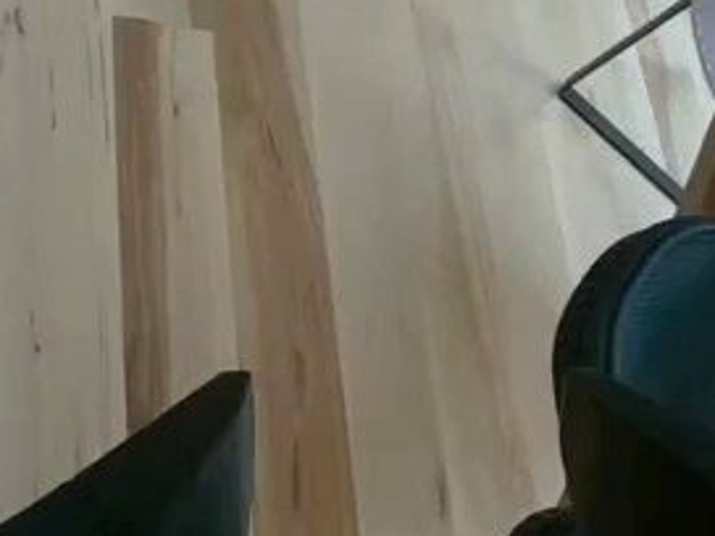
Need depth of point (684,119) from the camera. About 50.7 centimeters.
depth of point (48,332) About 29.8 centimeters.
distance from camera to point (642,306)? About 19.1 centimeters.
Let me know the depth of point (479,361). About 38.2 centimeters.
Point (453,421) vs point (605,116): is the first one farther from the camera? No.
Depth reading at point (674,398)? About 18.8 centimeters.
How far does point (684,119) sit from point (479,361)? About 22.8 centimeters.
